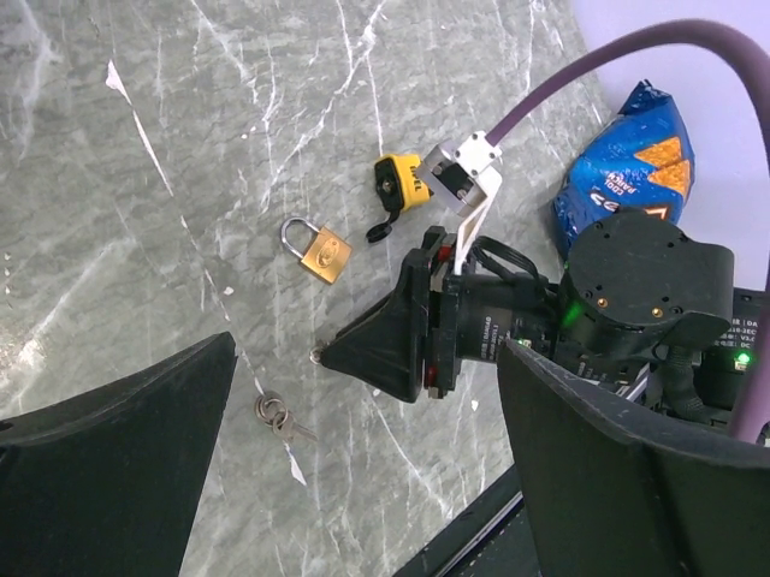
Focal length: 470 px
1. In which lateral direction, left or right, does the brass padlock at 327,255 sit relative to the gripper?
left
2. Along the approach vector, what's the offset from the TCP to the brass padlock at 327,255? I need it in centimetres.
18 centimetres
